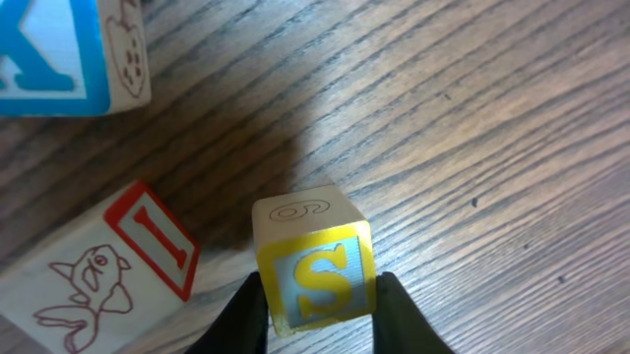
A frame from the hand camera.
Q: Does the dark drawing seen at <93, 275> fall inside the right half of the frame?
A: no
Q: To stack the dark drawing on top of the yellow-faced block seen at <311, 227>, which way across the picture must the dark drawing be moved, left or right?
A: right
